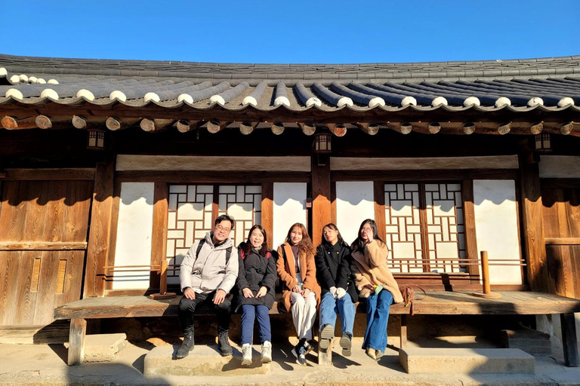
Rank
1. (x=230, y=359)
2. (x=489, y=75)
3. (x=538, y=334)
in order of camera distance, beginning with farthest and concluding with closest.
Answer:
1. (x=489, y=75)
2. (x=538, y=334)
3. (x=230, y=359)

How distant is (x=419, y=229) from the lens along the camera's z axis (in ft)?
18.2

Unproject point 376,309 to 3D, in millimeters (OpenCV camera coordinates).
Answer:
(1035, 1396, 4195)

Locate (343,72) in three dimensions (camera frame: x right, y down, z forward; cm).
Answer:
(124, -276, 802)

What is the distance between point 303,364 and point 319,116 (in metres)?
2.99

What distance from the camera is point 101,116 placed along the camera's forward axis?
165 inches

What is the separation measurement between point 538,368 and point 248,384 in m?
3.46

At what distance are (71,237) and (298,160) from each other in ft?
12.2

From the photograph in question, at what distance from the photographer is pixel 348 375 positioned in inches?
152

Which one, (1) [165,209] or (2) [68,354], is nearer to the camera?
(2) [68,354]

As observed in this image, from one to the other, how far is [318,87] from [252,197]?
2.96m

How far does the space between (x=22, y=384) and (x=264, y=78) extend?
21.9ft

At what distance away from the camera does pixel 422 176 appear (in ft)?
18.2

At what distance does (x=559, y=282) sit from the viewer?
542 cm

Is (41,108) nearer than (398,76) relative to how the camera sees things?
Yes

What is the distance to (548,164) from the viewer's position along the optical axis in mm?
5613

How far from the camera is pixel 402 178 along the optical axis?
5.55 meters

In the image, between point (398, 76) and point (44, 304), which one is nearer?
point (44, 304)

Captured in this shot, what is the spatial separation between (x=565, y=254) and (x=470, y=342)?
209cm

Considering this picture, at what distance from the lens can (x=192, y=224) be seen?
551cm

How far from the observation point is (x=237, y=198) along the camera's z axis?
5594 mm

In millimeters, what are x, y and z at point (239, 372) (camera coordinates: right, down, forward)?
(-556, 1995, 3883)

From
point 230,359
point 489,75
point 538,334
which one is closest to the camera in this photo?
point 230,359
